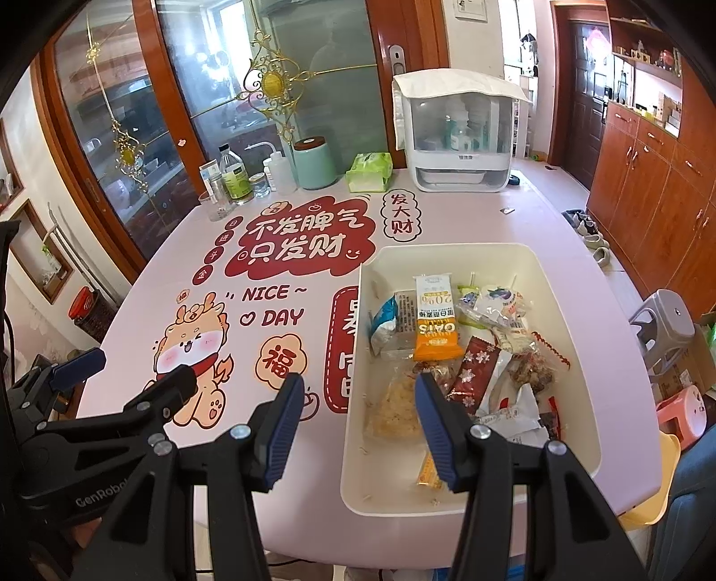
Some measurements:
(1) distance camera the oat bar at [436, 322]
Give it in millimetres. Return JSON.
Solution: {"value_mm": 289}
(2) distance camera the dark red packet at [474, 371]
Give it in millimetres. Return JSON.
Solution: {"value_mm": 263}
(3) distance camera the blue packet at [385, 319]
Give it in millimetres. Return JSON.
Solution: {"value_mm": 320}
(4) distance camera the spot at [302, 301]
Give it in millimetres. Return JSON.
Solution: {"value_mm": 442}
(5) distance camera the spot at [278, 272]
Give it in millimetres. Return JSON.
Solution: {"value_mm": 500}
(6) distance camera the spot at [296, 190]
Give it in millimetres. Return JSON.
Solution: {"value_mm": 724}
